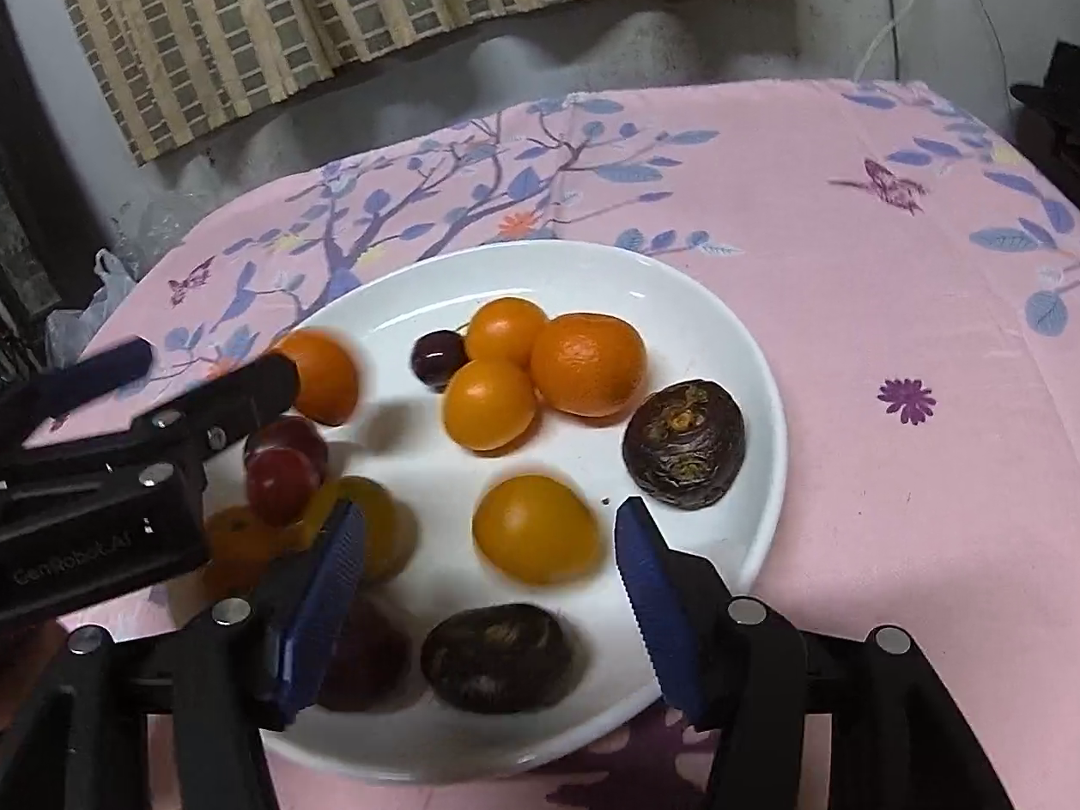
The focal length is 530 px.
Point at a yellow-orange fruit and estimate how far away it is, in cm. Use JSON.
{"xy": [536, 526], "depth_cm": 15.4}
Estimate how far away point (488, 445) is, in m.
0.207
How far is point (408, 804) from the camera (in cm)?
12.4
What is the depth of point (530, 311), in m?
0.225
